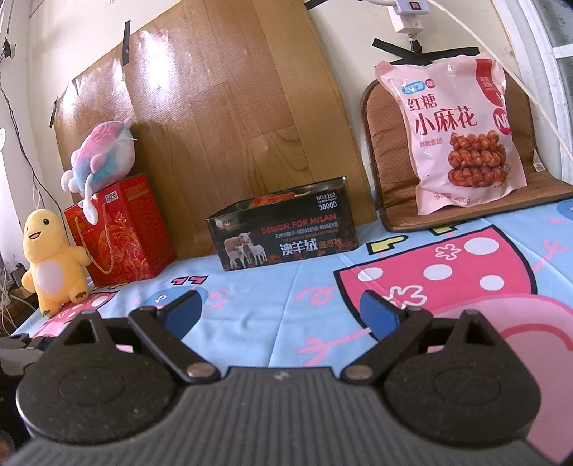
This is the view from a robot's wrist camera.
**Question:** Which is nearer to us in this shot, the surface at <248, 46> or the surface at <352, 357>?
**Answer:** surface at <352, 357>

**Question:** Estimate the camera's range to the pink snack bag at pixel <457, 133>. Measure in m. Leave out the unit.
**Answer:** 0.281

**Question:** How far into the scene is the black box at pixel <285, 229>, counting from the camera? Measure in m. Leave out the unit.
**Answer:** 0.338

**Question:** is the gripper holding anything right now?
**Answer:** no, the gripper is open and isn't holding anything.

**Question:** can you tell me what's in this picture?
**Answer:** a black gripper is over a table with a colourful blue and pink patterned cover, with a black box, a pink and white snack bag, a red box and a couple of plush toys in front of some brown boards.

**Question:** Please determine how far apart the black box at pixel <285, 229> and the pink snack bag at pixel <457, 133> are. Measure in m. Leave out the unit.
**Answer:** 0.270

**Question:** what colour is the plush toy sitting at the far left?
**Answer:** it's yellow with a bit of orange.

